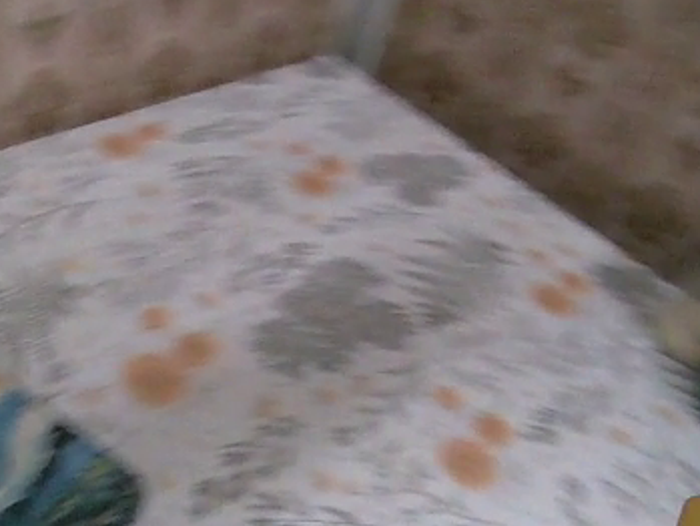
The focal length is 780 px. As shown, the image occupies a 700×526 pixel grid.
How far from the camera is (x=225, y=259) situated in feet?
2.054

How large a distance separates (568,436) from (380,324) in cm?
16.0

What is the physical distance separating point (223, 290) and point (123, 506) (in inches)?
10.00

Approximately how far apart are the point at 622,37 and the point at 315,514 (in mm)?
558

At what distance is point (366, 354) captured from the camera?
0.595 meters

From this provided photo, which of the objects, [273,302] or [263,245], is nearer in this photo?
[273,302]

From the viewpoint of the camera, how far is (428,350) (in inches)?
24.30

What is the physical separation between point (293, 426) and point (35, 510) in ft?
0.677

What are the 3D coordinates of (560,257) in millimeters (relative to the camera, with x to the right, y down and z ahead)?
(197, -5, 764)

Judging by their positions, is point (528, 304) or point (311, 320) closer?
point (311, 320)

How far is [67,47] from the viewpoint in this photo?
2.148ft

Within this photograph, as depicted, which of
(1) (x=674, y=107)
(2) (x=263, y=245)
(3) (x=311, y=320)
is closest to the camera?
(3) (x=311, y=320)

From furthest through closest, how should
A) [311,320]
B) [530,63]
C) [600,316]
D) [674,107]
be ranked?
[530,63], [674,107], [600,316], [311,320]

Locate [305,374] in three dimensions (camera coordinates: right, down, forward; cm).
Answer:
(-3.2, 8.0, 56.2)

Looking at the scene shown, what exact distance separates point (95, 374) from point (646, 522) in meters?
0.388

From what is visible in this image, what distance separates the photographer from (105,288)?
56.5 cm

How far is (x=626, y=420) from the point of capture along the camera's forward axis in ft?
2.051

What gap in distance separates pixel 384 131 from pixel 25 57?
380mm

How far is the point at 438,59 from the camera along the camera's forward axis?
0.924 m

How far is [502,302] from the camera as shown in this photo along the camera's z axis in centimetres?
68.9

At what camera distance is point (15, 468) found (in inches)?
14.21

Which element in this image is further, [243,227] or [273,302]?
[243,227]

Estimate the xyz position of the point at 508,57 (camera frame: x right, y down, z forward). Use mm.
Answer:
(170, -223, 868)
